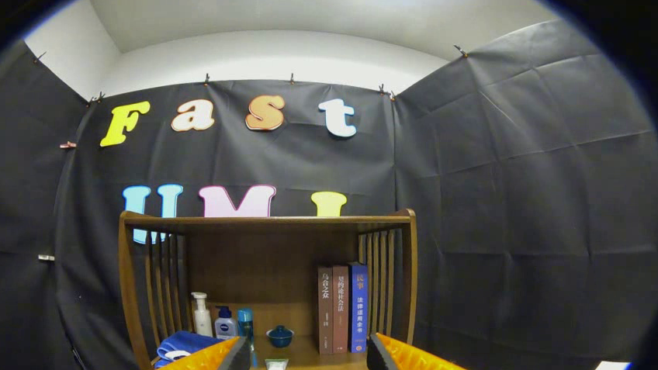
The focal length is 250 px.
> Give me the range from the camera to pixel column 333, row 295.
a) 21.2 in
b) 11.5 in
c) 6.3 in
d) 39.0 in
a
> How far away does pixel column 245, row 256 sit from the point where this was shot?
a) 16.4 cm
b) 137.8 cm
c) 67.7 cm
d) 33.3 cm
c
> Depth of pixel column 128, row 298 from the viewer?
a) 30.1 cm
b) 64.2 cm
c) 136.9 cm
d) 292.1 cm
a
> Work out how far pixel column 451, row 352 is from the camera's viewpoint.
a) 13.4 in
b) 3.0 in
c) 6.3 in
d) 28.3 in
d
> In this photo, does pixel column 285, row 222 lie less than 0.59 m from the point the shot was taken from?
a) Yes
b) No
a
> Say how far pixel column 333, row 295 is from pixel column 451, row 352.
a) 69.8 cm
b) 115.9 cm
a
